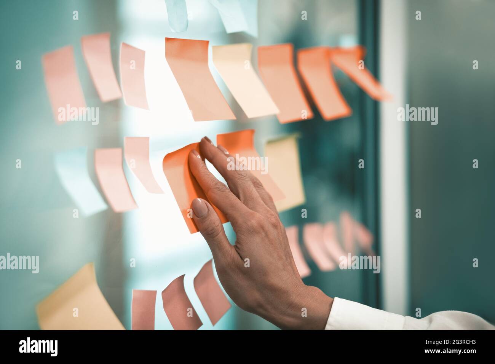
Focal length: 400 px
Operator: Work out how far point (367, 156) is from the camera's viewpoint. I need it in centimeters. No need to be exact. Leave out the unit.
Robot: 42
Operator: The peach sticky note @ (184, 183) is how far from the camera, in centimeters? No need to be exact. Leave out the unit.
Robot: 35
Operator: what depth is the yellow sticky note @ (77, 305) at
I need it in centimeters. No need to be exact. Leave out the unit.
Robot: 35
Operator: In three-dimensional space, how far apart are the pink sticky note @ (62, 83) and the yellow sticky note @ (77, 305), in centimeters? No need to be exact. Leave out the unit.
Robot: 20
